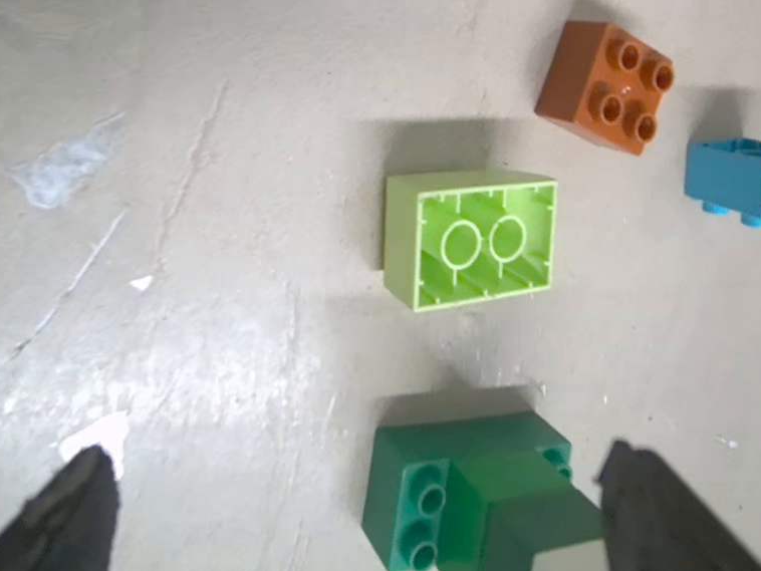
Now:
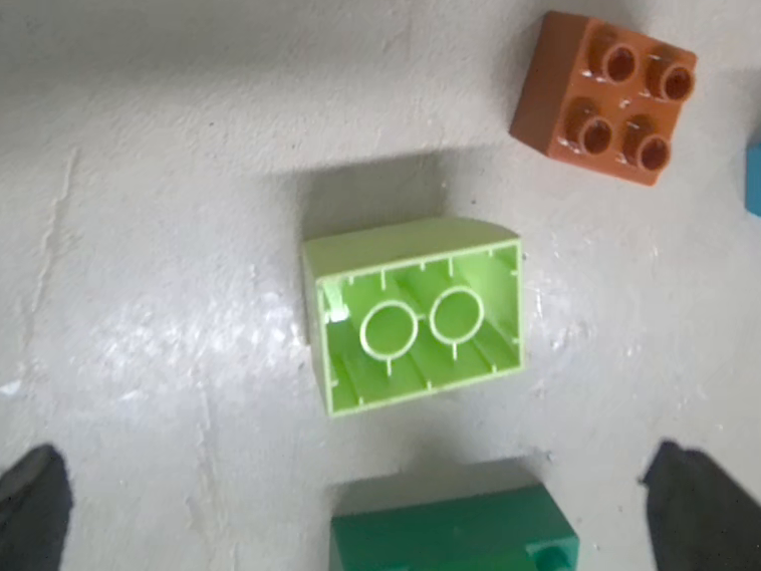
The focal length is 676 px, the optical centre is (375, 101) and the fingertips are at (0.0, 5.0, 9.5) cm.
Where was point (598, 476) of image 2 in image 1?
[574, 408]
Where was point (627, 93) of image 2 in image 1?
[630, 81]
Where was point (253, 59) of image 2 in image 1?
[365, 26]
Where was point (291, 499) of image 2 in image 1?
[347, 409]
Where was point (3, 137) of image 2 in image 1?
[173, 61]
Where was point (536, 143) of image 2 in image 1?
[562, 115]
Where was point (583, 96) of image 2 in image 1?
[601, 81]
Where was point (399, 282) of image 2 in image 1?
[471, 206]
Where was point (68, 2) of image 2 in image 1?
out of view
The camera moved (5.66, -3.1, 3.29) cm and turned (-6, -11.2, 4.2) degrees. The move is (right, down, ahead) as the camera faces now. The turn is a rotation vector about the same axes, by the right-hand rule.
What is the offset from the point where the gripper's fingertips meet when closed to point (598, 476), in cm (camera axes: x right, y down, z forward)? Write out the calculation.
In image 1: (574, 408)
Lens distortion: small
With the camera's turn undone = (574, 408) rotated by (6, 11.2, -4.2) degrees = (738, 327)
Disparity in y = 327 - 476 = -149 px
Pixels from centre = 327 - 101 = 226 px
Depth = (focal length * move down - pixels from centre * move ahead) / disparity = (676 * (-3.1) - 226 * 3.29) / (-149) = (-2095.6 - 743.54) / (-149) = -2839.14 / (-149) = 19.1 cm
Right of the camera: about 6.4 cm
Down from the camera: about 10.0 cm
Offset = (right, down, depth) - fingertips = (6.4, 10.0, 19.1) - (0.0, 5.0, 9.5) = (6.4, 5.0, 9.6) cm
Between the fingers? no
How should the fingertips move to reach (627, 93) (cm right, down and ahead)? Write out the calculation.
In image 1: (630, 81)
Lens distortion: small
With the camera's turn undone = (630, 81) rotated by (6, 11.2, -4.2) degrees = (794, -22)
Disparity in x = 794 - 627 = 167 px
Pixels from centre = 794 - 375 = 419 px
Depth = (focal length * move right - pixels from centre * move ahead) / disparity = (676 * 5.66 - 419 * 3.29) / 167 = (3826.16 - 1378.51) / 167 = 2447.65 / 167 = 14.7 cm
Right of the camera = (x - centre x) * depth / focal length = (627 - 375) * 14.7 / 676 = 5.5 cm
Down from the camera = (y - centre y) * depth / focal length = (93 - 101) * 14.7 / 676 = -0.2 cm
Offset = (right, down, depth) - fingertips = (5.5, -0.2, 14.7) - (0.0, 5.0, 9.5) = (5.5, -5.2, 5.2) cm
Between the fingers? no
